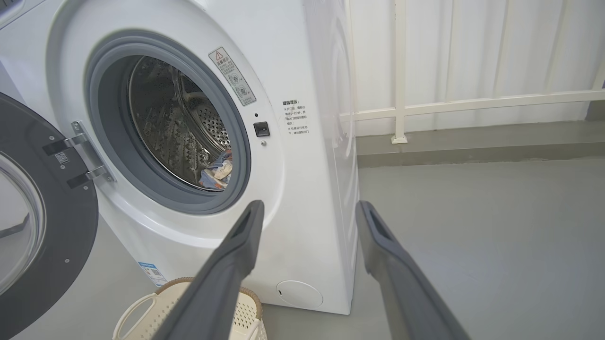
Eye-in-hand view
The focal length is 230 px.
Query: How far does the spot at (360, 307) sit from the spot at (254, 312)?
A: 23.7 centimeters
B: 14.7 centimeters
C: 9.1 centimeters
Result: A
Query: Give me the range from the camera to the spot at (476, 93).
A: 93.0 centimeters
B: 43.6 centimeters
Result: A
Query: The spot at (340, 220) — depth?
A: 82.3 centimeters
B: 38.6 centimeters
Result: B
